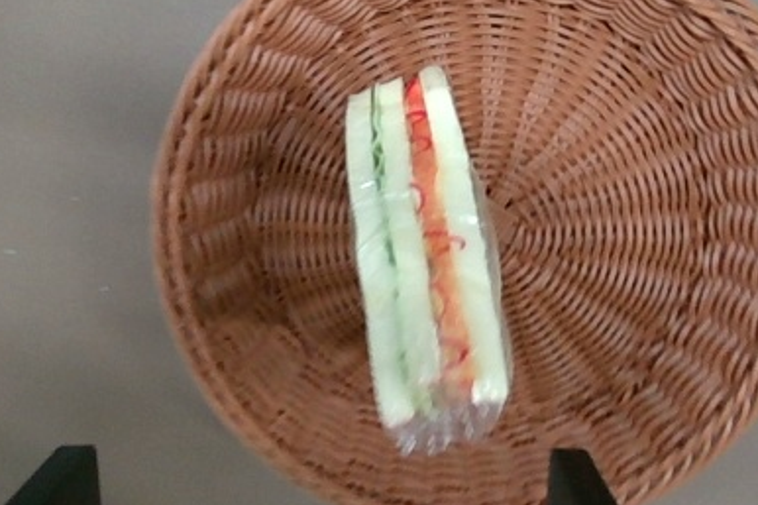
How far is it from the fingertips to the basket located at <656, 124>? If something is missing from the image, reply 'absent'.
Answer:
25 centimeters
